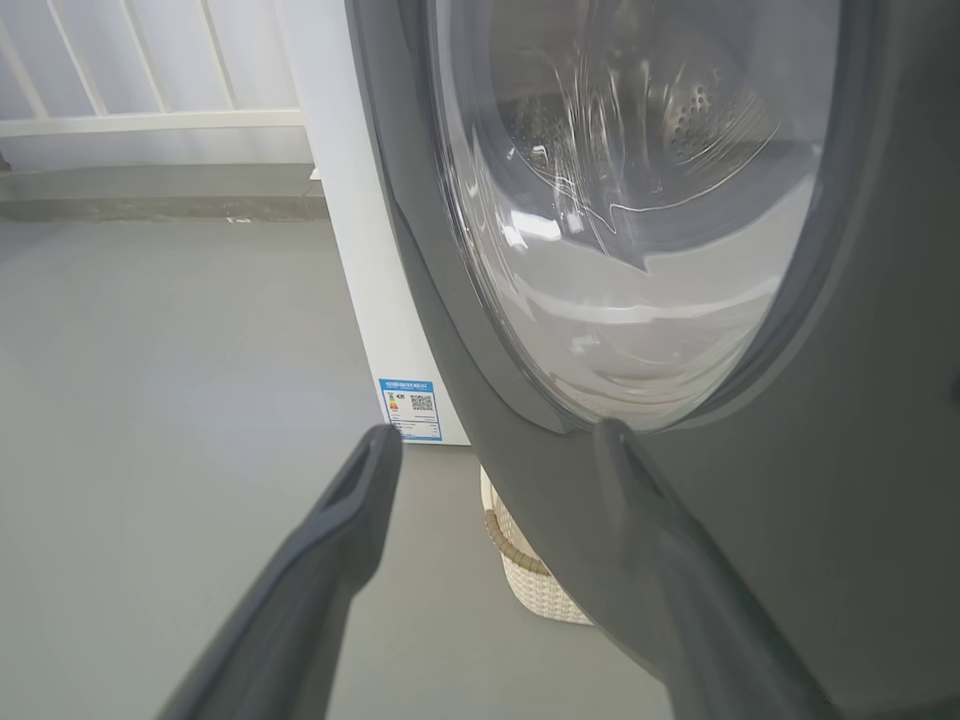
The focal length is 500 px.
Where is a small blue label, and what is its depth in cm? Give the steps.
Location: (412, 407)
Edge pixels: (387, 415), (436, 405)
Size in pixels = √((436 − 387)² + (415 − 405)²) = 50 px
Real size ≈ 6.4 cm
Distance = focal length × real size ÷ size in pixels = 500 × 6.4 ÷ 50 = 64.0 cm
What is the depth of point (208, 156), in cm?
132.7
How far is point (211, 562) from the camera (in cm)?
54.8
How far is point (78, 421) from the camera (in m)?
0.726
